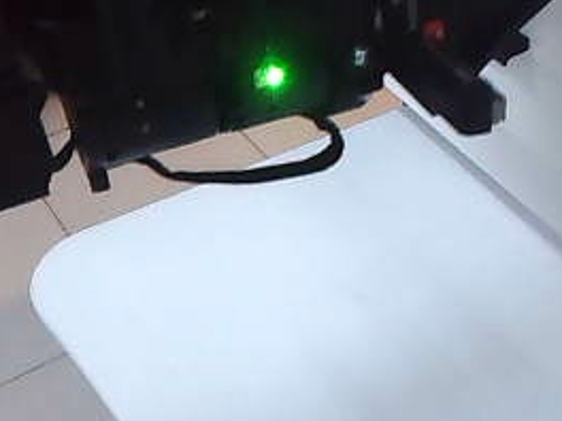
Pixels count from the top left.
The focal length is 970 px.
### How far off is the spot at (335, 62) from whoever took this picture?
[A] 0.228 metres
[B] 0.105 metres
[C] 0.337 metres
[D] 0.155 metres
C

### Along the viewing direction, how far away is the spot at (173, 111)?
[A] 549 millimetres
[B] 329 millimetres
B

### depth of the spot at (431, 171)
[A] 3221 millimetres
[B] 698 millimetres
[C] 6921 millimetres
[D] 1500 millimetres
B

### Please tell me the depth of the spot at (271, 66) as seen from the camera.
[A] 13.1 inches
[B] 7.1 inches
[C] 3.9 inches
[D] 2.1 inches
A

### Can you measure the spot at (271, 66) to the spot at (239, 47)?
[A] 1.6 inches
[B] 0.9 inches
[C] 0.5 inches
C

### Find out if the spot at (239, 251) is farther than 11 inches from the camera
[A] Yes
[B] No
A

